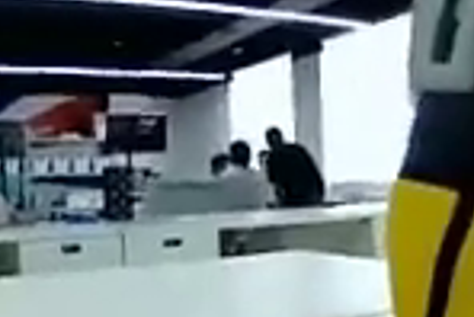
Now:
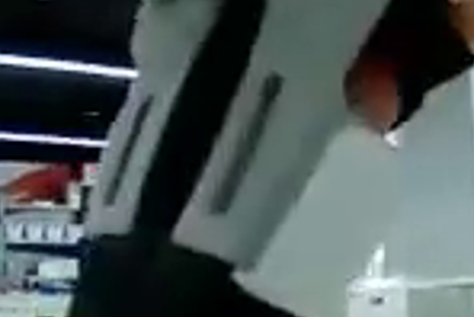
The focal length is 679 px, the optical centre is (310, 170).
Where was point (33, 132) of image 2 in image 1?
[60, 65]
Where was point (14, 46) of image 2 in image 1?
out of view
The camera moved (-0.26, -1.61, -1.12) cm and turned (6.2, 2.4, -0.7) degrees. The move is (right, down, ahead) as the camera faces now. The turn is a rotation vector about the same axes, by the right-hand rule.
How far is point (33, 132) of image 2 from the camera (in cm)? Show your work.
In image 1: (60, 65)
Lens distortion: too large to triangulate
Depth by eye ≈ 520.8 cm
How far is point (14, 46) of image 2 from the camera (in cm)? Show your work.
In image 1: out of view, so can't triangulate
Depth by eye ≈ 453.4 cm
